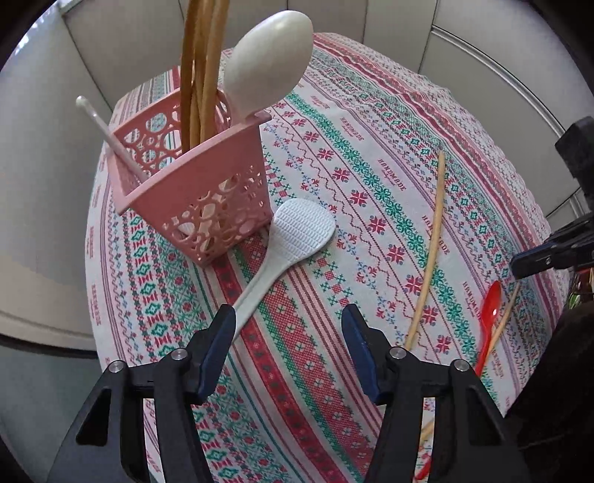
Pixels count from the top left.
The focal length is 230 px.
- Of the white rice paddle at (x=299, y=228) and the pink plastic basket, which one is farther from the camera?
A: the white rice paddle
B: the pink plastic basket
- A
